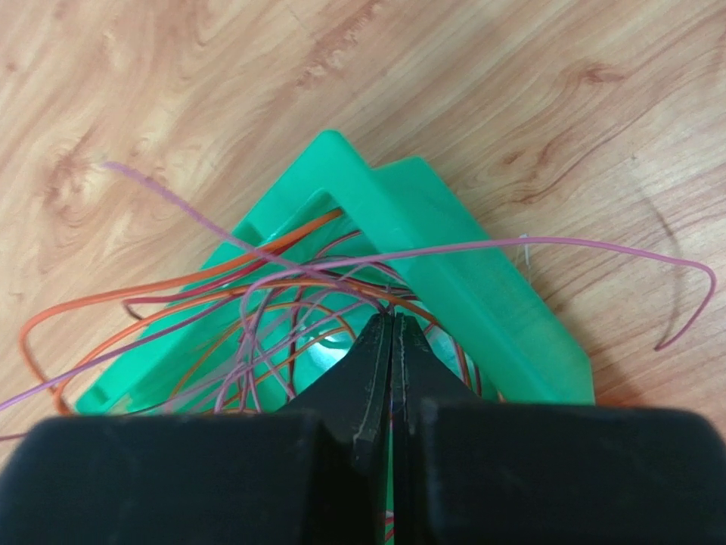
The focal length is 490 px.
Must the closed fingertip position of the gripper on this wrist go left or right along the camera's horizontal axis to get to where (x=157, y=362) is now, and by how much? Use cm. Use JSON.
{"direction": "left", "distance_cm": 7.2}

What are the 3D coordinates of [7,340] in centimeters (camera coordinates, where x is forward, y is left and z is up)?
(31.2, 21.9, -4.2)

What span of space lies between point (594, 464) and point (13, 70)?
0.982ft

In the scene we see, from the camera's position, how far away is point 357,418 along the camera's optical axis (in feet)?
0.242

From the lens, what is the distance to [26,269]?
28.5 centimetres

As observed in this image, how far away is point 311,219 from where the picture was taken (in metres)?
0.124

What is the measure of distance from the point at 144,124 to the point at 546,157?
0.570 feet

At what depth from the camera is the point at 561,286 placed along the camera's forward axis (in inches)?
6.96

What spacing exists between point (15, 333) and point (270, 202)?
27.1 cm

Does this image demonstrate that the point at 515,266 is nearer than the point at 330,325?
Yes

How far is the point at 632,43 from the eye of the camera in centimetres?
14.6

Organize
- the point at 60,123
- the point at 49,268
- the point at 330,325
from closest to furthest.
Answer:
the point at 330,325, the point at 60,123, the point at 49,268

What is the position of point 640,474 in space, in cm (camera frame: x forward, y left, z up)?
(3.0, -1.8, -1.3)

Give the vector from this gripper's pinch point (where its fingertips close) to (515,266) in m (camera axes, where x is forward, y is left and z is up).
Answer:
(0.031, -0.049, 0.019)

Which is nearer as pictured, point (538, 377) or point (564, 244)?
point (538, 377)

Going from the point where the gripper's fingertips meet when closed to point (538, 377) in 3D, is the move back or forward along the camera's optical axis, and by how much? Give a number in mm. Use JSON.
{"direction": "back", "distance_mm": 39}

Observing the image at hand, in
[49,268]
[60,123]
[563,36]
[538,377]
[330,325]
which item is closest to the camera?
[538,377]

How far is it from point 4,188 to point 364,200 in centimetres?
25.3

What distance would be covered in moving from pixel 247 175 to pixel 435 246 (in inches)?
5.01

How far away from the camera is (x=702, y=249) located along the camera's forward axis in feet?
0.511

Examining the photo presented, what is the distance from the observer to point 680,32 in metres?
0.141

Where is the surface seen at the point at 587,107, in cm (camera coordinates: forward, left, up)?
(15.6, -7.4, 5.4)

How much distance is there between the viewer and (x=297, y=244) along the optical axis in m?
0.133

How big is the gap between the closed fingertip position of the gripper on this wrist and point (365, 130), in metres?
0.080

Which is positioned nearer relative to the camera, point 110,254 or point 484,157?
point 484,157

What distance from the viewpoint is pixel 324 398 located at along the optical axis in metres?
0.084

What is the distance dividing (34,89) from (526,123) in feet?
0.755
